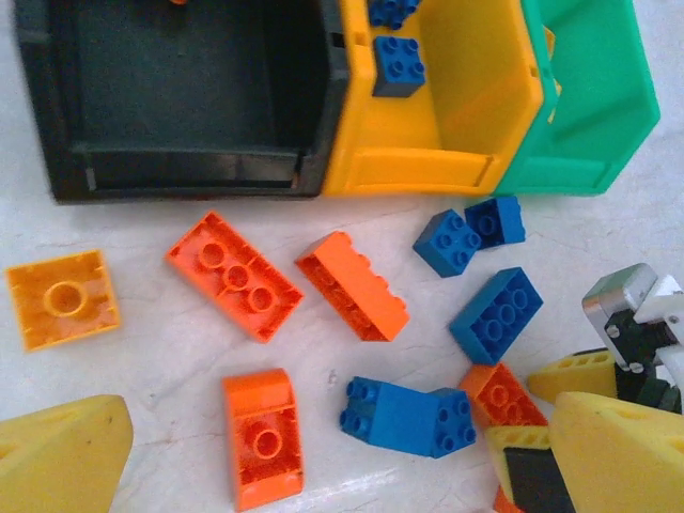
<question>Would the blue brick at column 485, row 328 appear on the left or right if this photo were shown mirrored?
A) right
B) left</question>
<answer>B</answer>
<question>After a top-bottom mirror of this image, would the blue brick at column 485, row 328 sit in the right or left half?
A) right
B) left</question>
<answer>A</answer>
